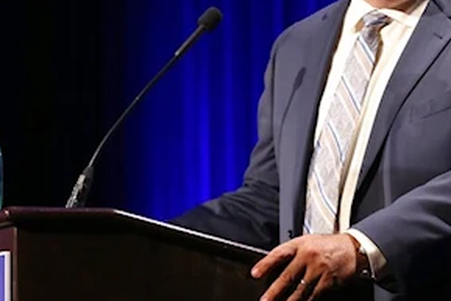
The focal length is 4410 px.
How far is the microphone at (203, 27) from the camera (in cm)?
603.8
